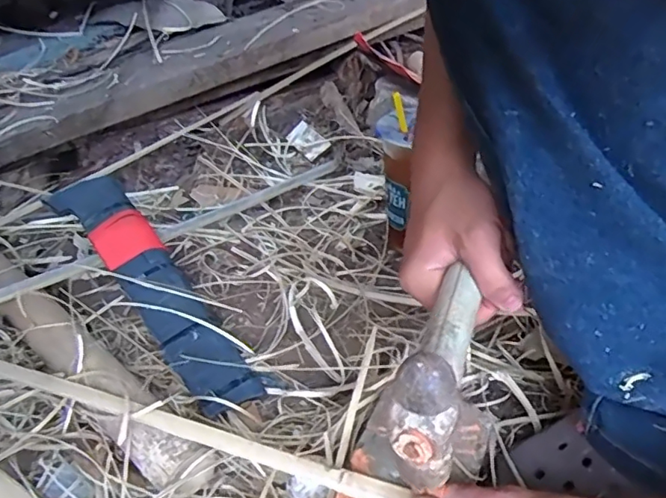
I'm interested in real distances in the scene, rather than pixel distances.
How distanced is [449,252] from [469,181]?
0.05m

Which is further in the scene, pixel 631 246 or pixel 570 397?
pixel 570 397

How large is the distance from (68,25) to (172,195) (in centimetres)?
33.7

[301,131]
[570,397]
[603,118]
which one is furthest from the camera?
[301,131]

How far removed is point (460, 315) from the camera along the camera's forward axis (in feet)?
0.98

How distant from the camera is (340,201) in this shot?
0.70 metres

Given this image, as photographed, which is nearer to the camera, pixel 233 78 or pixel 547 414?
pixel 547 414

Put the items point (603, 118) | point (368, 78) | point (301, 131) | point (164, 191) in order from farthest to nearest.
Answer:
point (368, 78) → point (301, 131) → point (164, 191) → point (603, 118)

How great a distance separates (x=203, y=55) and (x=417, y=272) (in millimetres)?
564

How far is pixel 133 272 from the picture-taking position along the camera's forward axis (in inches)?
20.64

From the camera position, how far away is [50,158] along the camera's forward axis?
0.71 meters

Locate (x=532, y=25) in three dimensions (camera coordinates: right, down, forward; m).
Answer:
(0.082, -0.092, 0.224)

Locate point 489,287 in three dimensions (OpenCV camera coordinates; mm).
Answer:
(91, 22, 315)

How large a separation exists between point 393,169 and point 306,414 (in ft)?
0.89

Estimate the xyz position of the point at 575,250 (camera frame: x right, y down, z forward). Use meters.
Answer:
(0.125, 0.001, 0.282)

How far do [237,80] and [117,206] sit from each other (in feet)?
1.06

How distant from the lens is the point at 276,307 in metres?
0.56

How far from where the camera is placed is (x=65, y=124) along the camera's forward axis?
0.67m

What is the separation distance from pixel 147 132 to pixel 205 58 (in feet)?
0.44

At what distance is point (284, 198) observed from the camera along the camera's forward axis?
28.35 inches

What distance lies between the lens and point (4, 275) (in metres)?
0.53

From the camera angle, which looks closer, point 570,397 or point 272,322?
point 570,397

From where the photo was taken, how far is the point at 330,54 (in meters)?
0.86
